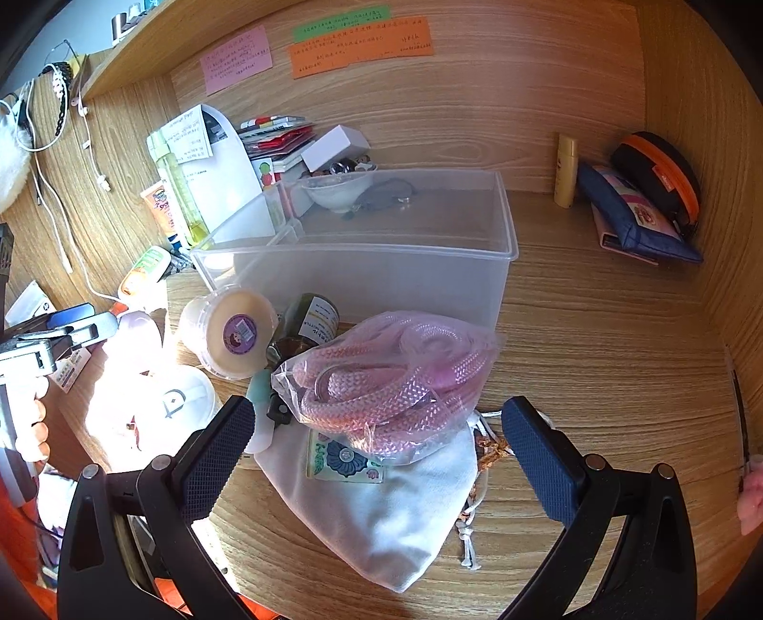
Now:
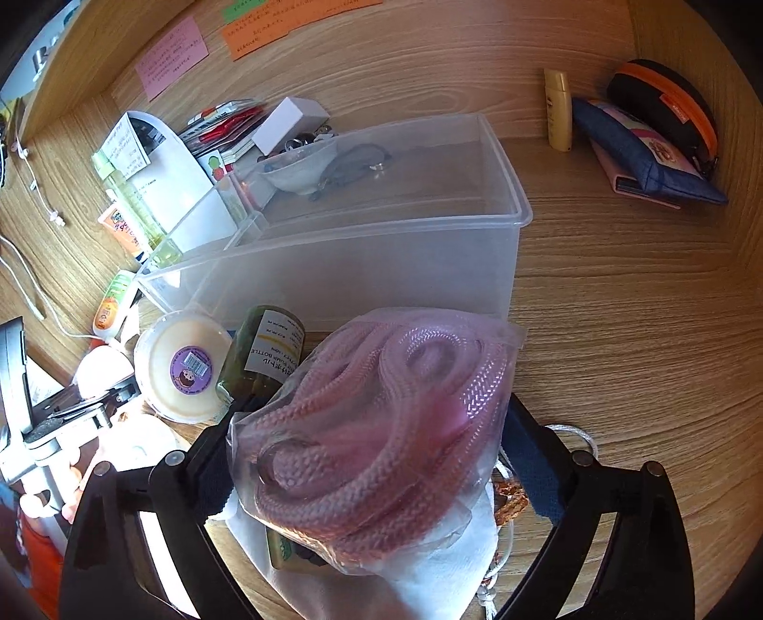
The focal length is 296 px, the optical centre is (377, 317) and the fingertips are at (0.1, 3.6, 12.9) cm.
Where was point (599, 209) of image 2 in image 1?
[583, 259]
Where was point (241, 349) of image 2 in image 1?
[293, 320]
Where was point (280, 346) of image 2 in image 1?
[325, 324]
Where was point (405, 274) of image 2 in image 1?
[422, 285]
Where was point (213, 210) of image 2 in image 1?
[259, 210]
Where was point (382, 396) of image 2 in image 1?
[402, 354]
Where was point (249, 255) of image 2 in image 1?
[291, 252]
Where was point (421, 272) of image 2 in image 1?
[435, 285]
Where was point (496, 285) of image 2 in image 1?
[488, 304]
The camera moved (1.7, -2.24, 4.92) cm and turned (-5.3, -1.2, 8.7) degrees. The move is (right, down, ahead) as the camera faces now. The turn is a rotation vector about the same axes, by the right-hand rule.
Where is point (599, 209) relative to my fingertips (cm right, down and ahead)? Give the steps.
Match in image 1: (583, 259)
Lens distortion: too large to triangulate
Depth ~ 18.3 cm
Right of the camera ~ 18.6 cm
Down from the camera ~ -9.1 cm
Offset = (right, down, depth) - fingertips = (18.6, -9.1, 18.3) - (0.1, 3.6, 12.9) = (18.5, -12.7, 5.4) cm
Between the fingers? no
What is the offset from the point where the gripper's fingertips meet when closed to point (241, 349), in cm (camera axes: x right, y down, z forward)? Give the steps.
Match in image 1: (293, 320)
Lens distortion: too large to triangulate
Depth ~ 13.5 cm
Right of the camera ~ -6.7 cm
Down from the camera ~ 1.6 cm
Offset = (right, down, depth) - fingertips = (-6.7, 1.6, 13.5) - (0.1, 3.6, 12.9) = (-6.8, -2.0, 0.6) cm
Between the fingers? no
